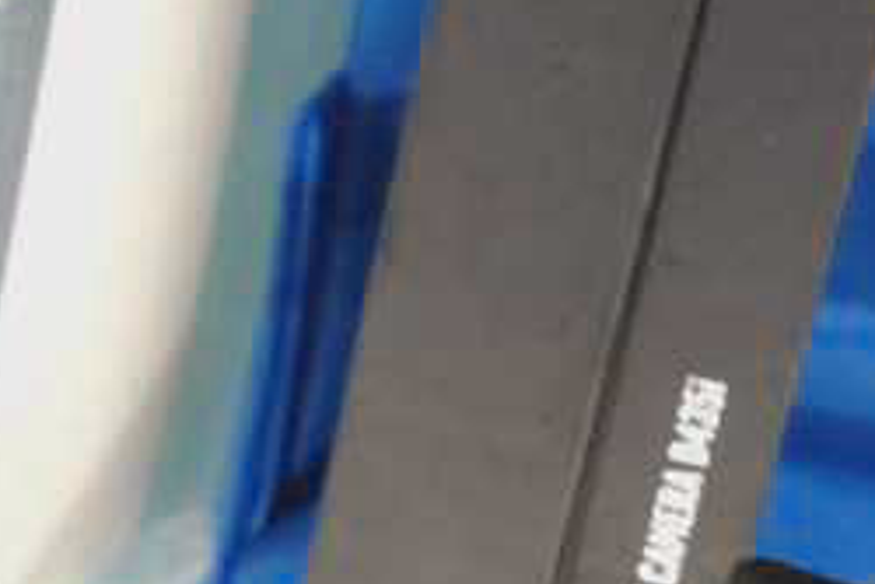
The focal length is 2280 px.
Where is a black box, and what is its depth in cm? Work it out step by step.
Location: (663, 12)
Edges: (359, 351), (776, 456)
Span in pixels = sqrt((776 - 359)**2 + (456 - 351)**2) = 430 px
Actual span ~ 5.1 cm
Depth = focal length * actual span / span in pixels = 2280 * 5.1 / 430 = 27.0 cm
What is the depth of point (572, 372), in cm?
26.6
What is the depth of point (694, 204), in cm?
25.9
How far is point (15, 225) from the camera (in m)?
0.262
